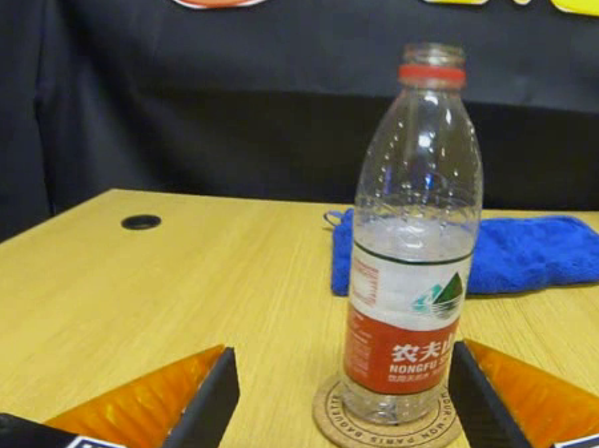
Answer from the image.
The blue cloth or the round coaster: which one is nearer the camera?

The round coaster.

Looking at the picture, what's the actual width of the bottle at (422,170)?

0.052 metres.

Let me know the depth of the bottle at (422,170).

0.161 metres.

